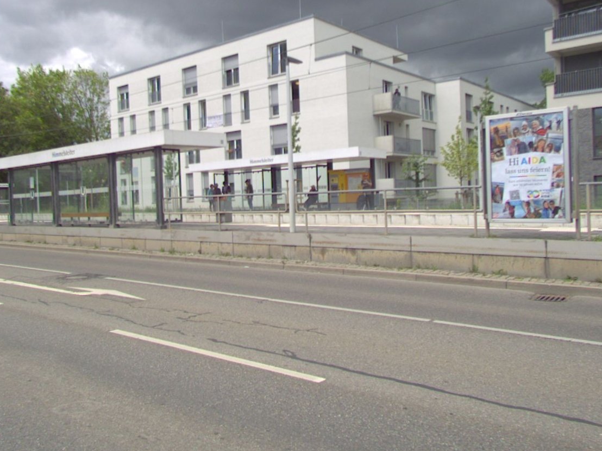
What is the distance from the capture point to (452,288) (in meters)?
9.03

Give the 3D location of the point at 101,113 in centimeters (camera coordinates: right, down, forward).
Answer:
(-2721, -1480, 7143)

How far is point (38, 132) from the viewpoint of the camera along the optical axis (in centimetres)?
6168

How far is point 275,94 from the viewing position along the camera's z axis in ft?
134

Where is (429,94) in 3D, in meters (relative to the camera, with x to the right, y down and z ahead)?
(11.17, -11.26, 48.24)

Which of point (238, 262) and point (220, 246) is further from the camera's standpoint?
point (220, 246)

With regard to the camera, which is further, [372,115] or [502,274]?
[372,115]

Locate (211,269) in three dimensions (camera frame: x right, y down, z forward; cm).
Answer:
(-194, 92, 1157)

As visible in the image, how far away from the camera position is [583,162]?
9.27 meters

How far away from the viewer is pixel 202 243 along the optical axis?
14297mm

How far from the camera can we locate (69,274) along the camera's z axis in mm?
11050

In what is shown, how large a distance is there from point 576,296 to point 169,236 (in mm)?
10265

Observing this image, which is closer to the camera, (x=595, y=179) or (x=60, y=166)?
(x=595, y=179)

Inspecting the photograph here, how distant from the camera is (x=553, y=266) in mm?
9332

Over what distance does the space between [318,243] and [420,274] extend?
266 cm

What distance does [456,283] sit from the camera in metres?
9.44

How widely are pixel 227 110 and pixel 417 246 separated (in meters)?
35.4

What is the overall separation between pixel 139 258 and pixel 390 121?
103ft

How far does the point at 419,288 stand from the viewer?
29.7 ft

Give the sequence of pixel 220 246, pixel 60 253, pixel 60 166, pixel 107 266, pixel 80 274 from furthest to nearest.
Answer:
1. pixel 60 166
2. pixel 60 253
3. pixel 220 246
4. pixel 107 266
5. pixel 80 274

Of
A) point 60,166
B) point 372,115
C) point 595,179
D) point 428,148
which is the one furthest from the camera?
point 428,148

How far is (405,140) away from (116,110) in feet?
95.8

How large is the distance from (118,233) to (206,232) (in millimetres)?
3972
